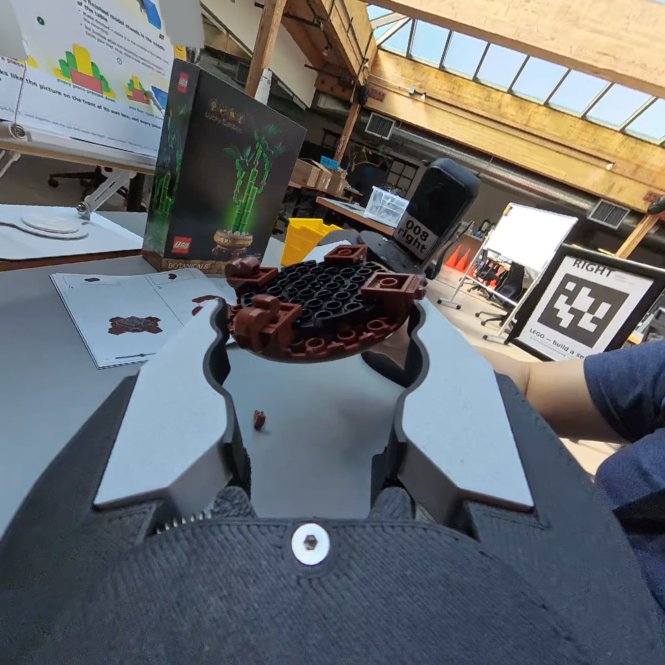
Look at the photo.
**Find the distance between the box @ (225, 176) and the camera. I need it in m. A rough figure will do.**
0.44 m

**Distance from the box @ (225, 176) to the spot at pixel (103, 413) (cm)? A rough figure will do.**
45 cm

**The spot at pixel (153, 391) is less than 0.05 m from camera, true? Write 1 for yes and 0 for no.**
0

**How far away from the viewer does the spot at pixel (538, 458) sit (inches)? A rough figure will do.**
3 in

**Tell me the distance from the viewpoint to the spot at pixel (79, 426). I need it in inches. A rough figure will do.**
9 in

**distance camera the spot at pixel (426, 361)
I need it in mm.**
95 mm

